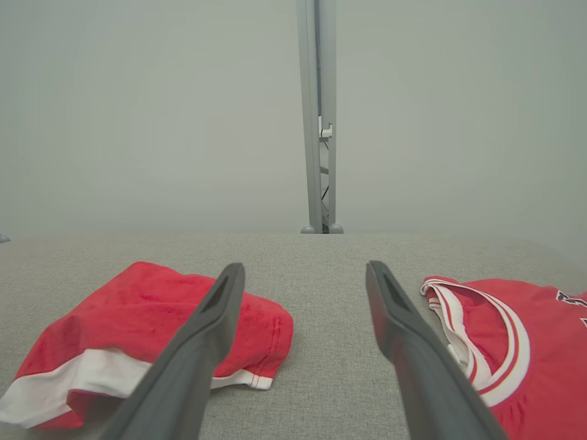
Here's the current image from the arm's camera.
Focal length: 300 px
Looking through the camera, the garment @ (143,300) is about 259 mm away.
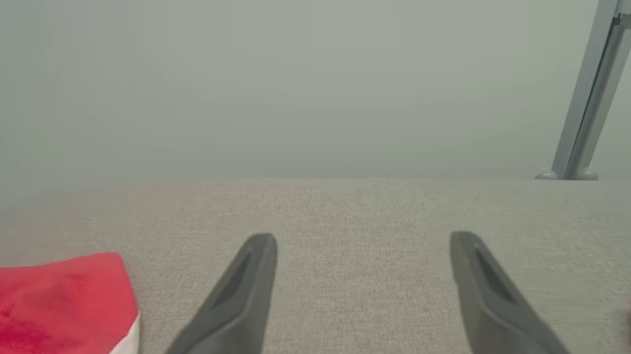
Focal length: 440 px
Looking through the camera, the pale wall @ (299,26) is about 605 mm away.
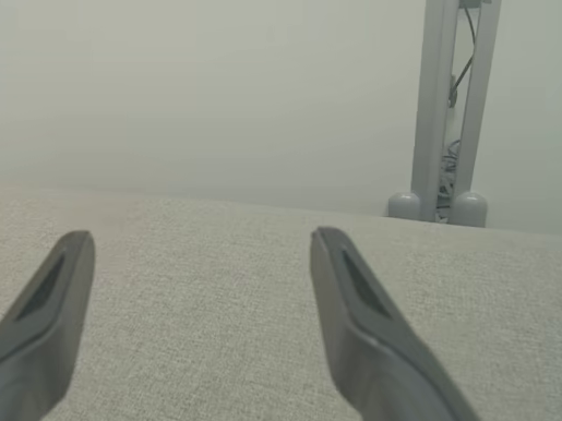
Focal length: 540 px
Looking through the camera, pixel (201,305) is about 329 mm away.
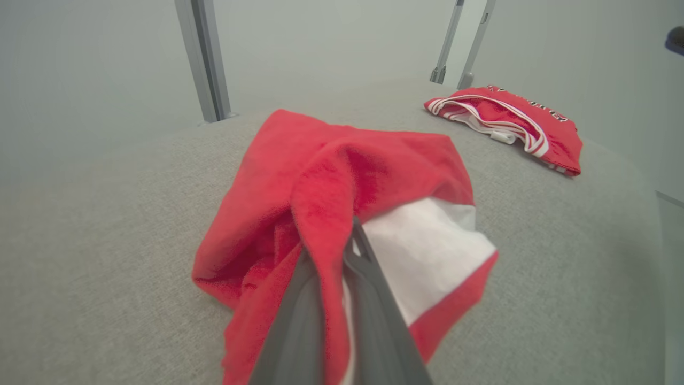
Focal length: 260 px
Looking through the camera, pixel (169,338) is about 132 mm away.
